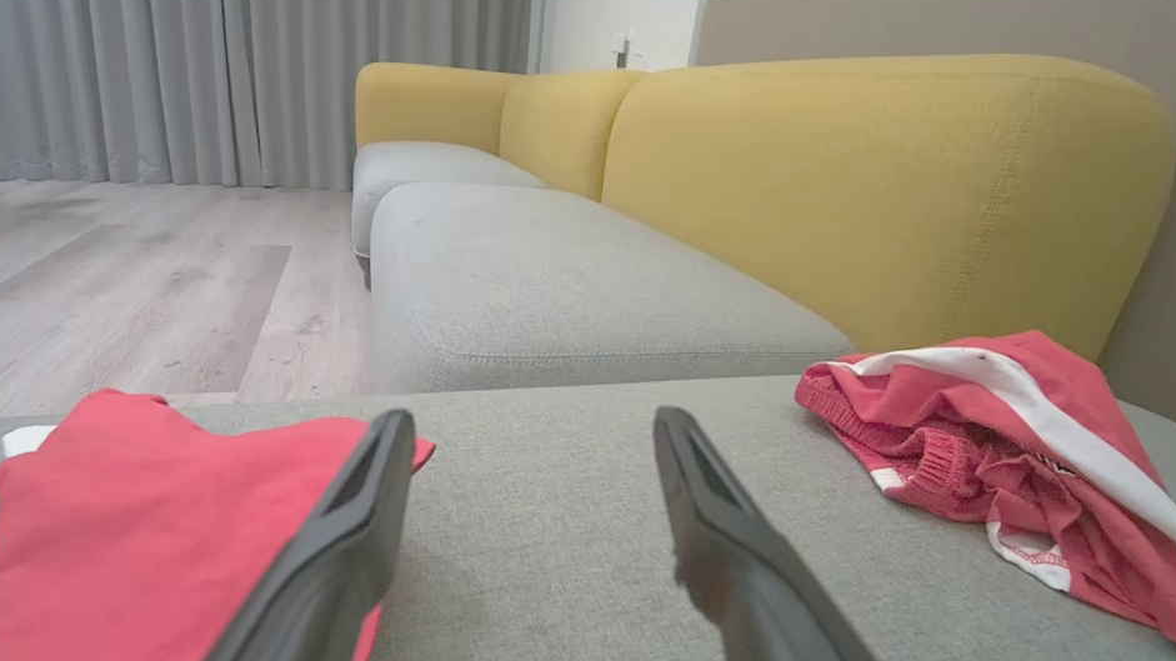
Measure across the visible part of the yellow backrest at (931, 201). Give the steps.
True size ≈ 108.9 cm
Opposite edges: (604, 187), (1162, 212)
Size in pixels = √((1162 - 604)² + (212 - 187)²) = 559 px
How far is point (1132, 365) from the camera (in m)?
0.757
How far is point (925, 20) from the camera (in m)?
1.054
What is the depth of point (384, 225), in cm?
120.6
